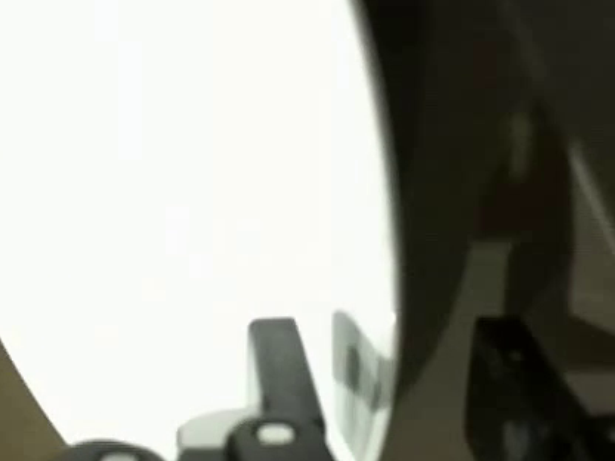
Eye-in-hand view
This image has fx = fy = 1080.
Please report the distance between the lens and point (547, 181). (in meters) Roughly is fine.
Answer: 0.17
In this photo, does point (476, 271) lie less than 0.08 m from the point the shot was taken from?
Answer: no
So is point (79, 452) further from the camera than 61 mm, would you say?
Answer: yes
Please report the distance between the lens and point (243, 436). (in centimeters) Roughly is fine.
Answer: 13
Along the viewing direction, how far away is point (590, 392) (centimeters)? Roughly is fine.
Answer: 18
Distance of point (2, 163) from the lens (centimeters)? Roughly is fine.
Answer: 29
